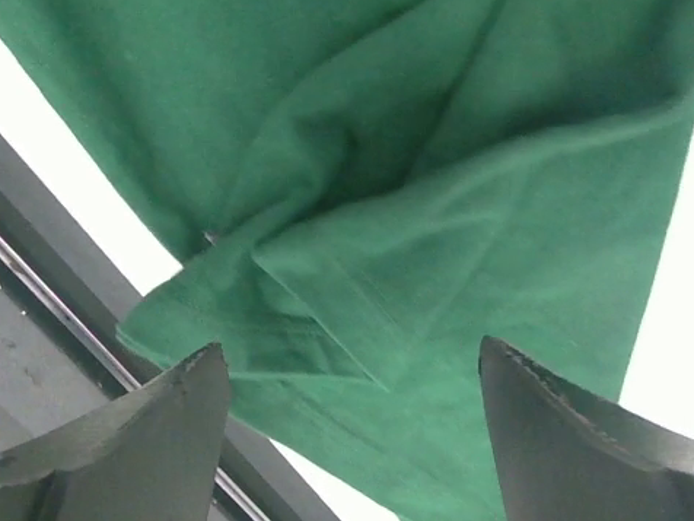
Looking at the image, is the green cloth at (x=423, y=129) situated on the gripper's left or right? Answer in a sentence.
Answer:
In the photo, the green cloth is found to the right of the gripper.
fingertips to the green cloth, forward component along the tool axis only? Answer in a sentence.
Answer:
The forward offset of the green cloth from the gripper's fingertips along the approach axis is 78 mm.
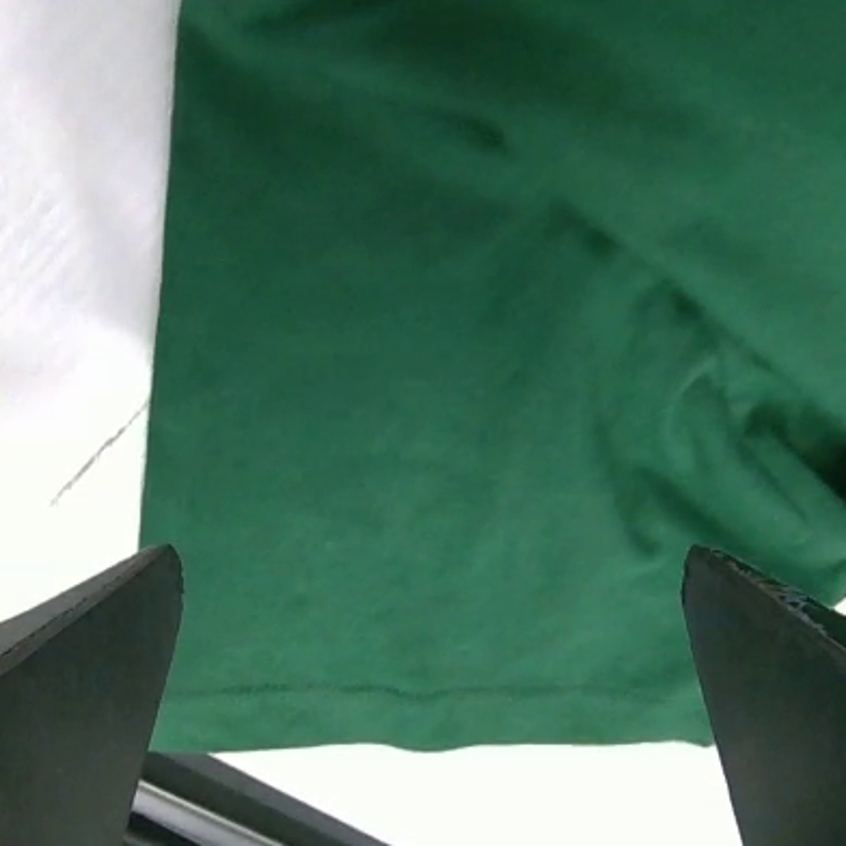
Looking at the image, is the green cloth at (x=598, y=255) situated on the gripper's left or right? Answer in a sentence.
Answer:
In the photo, the green cloth is found to the right of the gripper.
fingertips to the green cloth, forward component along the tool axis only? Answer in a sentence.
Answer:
The forward offset of the green cloth from the gripper's fingertips along the approach axis is 71 mm.
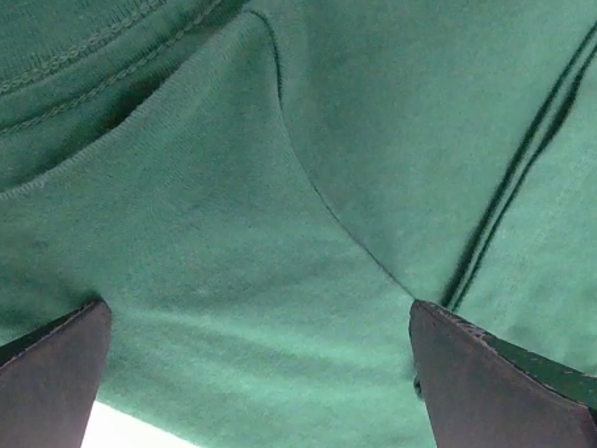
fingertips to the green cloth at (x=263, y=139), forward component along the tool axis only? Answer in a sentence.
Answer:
The forward offset of the green cloth from the gripper's fingertips along the approach axis is 35 mm.
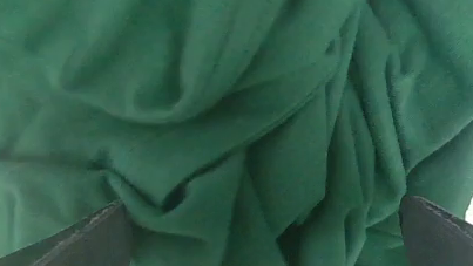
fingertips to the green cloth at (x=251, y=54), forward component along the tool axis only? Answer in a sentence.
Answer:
The forward offset of the green cloth from the gripper's fingertips along the approach axis is 23 mm.
